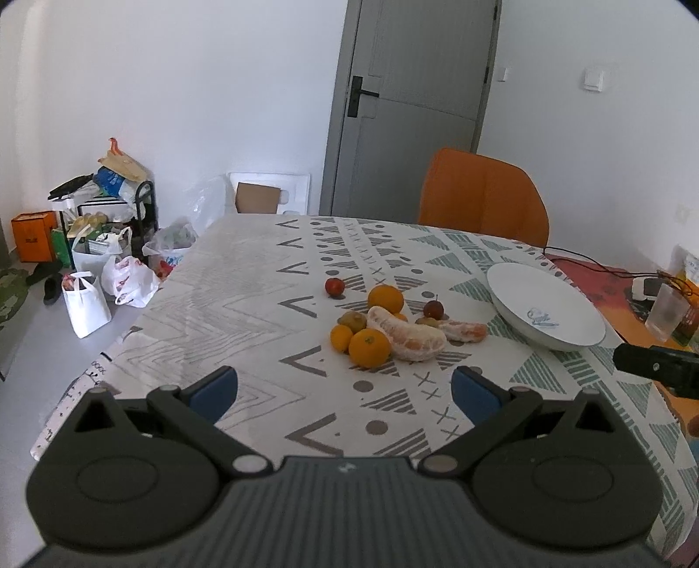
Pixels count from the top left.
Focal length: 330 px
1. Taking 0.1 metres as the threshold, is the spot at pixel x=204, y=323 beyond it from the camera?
yes
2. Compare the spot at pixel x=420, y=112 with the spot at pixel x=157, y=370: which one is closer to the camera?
the spot at pixel x=157, y=370
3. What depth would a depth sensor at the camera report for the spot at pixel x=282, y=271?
0.428 metres
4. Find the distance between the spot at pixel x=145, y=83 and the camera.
1.237 metres
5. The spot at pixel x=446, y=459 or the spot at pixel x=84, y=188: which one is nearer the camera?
the spot at pixel x=446, y=459
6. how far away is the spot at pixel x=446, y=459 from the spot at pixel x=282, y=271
0.387 metres
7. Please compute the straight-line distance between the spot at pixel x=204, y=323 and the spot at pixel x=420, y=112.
1.695 metres
